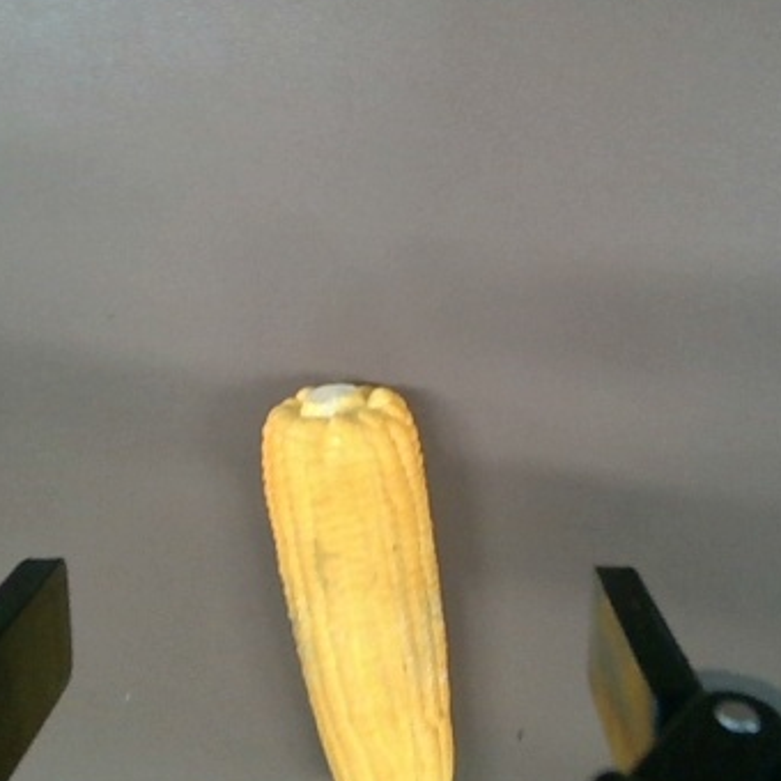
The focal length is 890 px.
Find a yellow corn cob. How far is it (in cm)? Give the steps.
Pixel: (341, 444)
Opposite edges: (291, 611), (439, 590)
Apparent span = √((439 - 291)² + (611 - 590)²) = 149 px
Real span ≈ 4.7 cm
Distance from the camera = focal length × real span / apparent span = 890 × 4.7 / 149 = 28.1 cm
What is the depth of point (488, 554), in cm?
31.5
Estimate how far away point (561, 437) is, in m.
0.307
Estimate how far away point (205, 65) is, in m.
0.299
